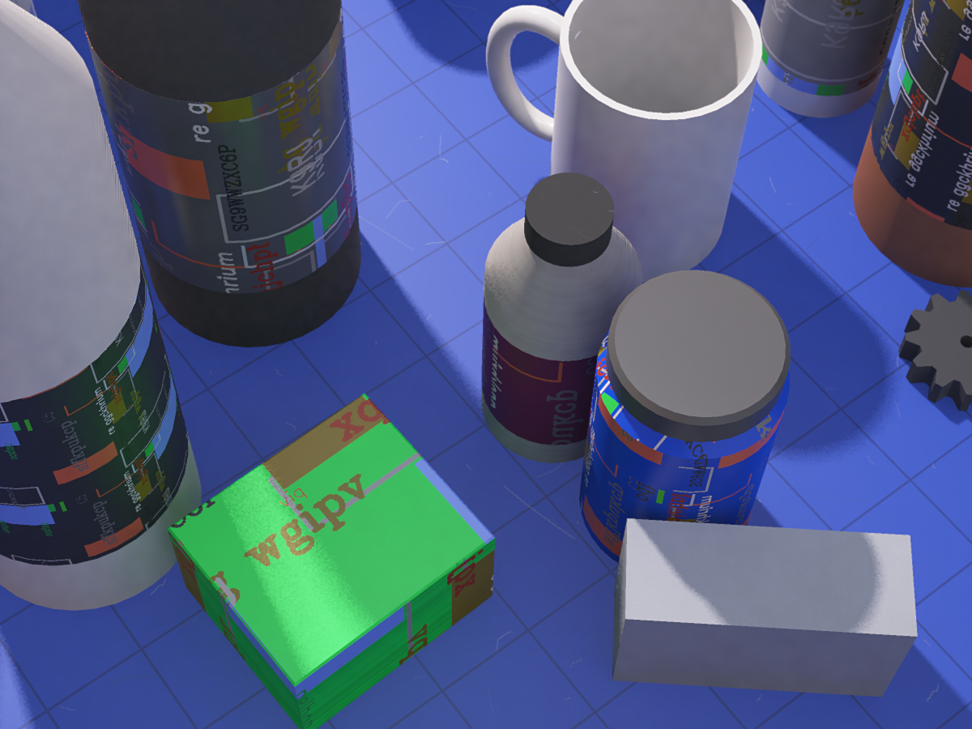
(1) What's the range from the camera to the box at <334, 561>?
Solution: about 0.611 m
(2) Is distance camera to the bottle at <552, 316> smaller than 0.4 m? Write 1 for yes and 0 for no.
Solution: 0
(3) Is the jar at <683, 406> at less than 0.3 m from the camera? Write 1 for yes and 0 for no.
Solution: 0
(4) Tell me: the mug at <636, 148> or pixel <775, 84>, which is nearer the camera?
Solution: the mug at <636, 148>
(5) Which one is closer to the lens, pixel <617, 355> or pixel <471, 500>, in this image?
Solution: pixel <617, 355>
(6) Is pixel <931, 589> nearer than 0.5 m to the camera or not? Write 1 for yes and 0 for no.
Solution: 0
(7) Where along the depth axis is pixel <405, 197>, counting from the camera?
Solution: about 0.756 m
